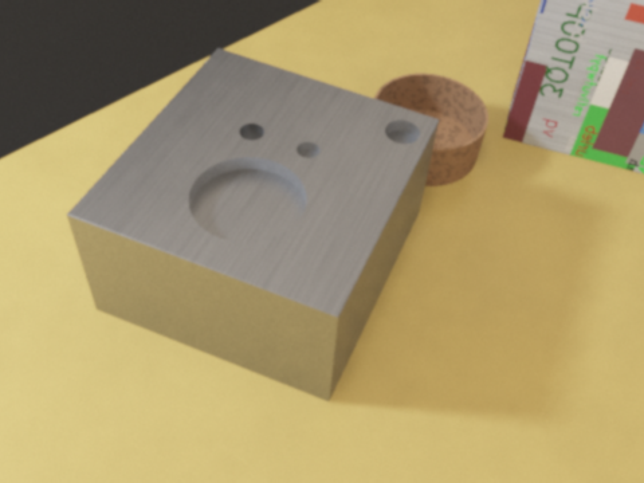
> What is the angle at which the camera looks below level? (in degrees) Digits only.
50
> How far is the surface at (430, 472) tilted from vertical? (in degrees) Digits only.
90
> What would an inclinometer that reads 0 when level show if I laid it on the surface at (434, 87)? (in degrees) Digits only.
89
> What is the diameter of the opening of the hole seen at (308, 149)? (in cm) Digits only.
1
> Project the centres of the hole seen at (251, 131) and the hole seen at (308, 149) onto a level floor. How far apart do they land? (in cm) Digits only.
3
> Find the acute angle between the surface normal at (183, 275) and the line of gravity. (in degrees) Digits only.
90
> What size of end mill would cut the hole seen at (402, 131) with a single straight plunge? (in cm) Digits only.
2
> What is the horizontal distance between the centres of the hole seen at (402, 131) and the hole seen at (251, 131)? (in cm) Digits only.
8
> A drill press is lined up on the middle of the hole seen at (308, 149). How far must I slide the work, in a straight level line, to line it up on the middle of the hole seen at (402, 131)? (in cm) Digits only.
5
